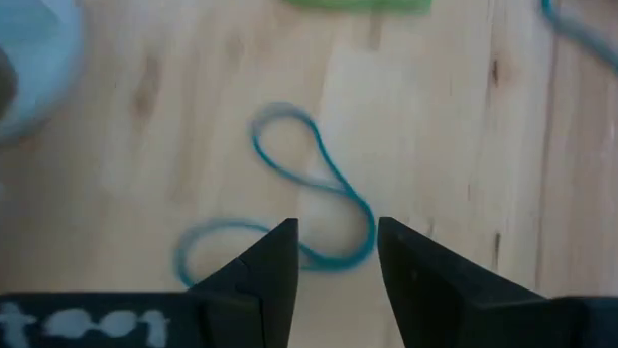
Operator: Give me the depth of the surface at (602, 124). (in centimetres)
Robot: 13.4 cm
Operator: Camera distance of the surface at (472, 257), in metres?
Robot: 0.128 m
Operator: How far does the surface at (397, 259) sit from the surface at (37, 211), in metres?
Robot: 0.155 m
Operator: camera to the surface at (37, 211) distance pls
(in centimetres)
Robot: 14.4 cm
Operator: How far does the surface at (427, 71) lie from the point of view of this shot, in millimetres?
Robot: 144 mm
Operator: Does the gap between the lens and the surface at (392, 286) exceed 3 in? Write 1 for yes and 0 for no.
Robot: 1
